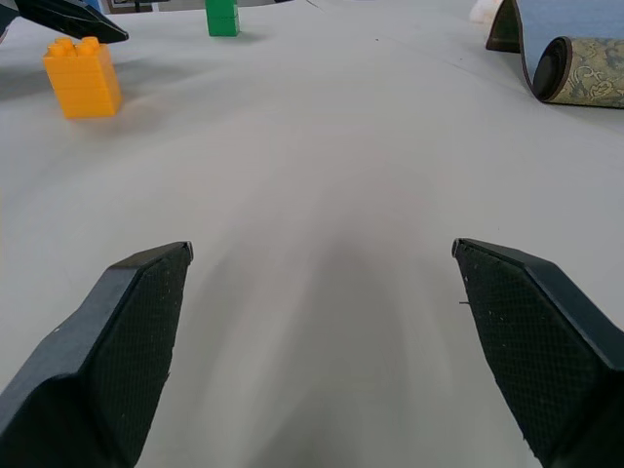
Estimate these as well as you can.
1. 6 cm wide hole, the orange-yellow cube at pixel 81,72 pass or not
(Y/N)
Y
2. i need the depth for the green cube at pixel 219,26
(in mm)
431 mm
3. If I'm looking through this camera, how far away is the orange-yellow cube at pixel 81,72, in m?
0.235 m
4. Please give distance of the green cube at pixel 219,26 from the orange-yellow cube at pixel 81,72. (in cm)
24.1 cm
